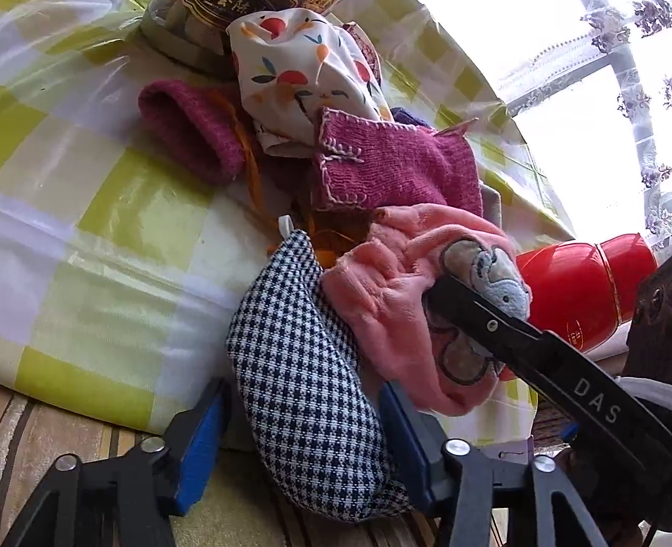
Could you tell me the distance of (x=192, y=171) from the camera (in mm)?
148

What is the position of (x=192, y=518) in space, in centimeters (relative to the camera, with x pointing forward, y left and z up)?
(7.3, 4.5, -8.0)

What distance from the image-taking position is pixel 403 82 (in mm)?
463

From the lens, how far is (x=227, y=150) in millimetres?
141

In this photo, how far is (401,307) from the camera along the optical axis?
11.7 cm

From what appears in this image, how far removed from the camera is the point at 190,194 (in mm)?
144

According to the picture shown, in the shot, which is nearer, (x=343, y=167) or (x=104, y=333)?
(x=104, y=333)

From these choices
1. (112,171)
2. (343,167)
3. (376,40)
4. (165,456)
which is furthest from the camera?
(376,40)

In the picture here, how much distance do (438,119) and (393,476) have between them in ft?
1.877

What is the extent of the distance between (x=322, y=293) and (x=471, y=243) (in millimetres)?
70

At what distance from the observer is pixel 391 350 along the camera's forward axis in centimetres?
11.5

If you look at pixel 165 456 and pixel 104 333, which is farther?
pixel 104 333

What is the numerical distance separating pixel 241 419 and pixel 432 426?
3.16 inches

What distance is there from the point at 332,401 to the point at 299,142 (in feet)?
0.457

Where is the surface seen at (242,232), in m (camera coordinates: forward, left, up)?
(0.158, 0.048, 0.021)

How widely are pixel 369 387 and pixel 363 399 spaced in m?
0.015

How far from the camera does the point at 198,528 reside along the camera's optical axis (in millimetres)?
70

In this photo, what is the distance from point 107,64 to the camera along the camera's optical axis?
131 mm

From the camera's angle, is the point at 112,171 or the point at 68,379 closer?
the point at 68,379

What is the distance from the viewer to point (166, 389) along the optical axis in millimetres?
103

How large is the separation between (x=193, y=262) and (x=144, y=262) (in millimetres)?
23

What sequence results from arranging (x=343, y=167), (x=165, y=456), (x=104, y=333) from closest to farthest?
1. (x=165, y=456)
2. (x=104, y=333)
3. (x=343, y=167)

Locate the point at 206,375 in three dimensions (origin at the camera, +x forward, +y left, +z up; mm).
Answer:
(117, 53, -41)
